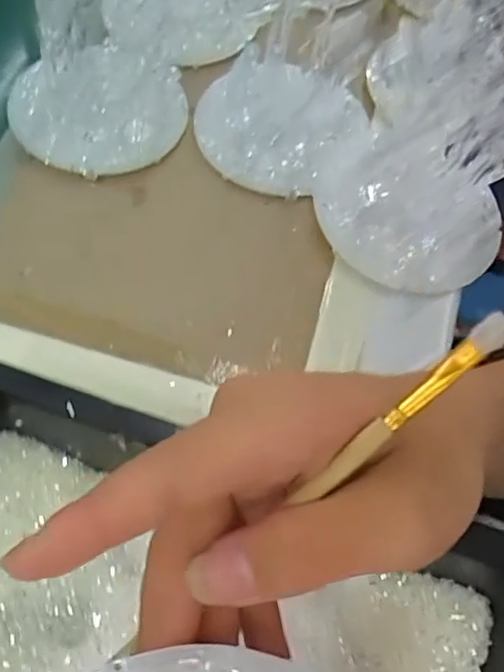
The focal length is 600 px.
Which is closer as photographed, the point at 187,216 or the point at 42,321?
the point at 42,321

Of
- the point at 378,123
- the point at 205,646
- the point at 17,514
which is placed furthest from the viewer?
the point at 378,123

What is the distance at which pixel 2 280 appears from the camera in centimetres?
37.6

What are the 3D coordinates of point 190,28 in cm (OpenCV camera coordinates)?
(-5.0, -24.6, 48.9)

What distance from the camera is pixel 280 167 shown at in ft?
1.416

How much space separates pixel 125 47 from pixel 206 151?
0.110m

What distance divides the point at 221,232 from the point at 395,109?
18.4 centimetres

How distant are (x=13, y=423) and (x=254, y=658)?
0.169m

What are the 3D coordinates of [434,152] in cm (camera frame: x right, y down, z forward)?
(12.9, -13.1, 45.0)

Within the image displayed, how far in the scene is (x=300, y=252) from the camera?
41.3 centimetres

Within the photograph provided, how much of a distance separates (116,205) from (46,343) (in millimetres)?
116

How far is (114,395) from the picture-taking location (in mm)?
354

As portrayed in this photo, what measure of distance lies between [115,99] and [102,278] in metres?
0.133

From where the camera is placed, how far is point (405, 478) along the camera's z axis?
174mm

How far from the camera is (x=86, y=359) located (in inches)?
14.05

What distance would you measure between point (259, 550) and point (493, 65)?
0.492m

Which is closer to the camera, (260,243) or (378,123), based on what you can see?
(260,243)

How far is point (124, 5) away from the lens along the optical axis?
47.9 centimetres

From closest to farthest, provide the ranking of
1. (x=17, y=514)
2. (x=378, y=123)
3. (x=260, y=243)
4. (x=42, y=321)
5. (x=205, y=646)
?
(x=205, y=646)
(x=17, y=514)
(x=42, y=321)
(x=260, y=243)
(x=378, y=123)

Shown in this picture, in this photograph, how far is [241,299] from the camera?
1.314 feet

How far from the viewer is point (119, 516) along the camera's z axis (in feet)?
0.482

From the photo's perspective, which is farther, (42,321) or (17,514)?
(42,321)

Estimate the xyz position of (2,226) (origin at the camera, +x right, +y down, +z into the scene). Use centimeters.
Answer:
(-16.9, -7.4, 39.5)
